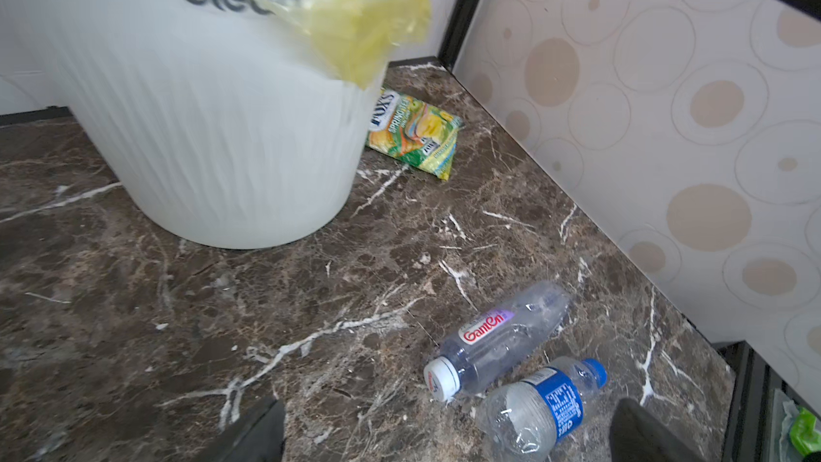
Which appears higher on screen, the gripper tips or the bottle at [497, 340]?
the bottle at [497, 340]
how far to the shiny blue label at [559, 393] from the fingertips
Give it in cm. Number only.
24.1
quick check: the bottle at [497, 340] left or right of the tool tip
right
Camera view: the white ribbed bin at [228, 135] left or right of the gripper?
left
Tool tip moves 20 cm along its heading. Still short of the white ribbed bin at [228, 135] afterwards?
no
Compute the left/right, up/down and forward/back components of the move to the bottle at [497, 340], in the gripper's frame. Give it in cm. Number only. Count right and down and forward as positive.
5.0, 13.5, 17.0
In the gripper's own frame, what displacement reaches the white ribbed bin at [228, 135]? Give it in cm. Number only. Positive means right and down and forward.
-13.5, -4.6, 14.9
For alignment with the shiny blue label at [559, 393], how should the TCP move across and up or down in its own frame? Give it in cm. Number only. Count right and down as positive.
10.4, 16.7
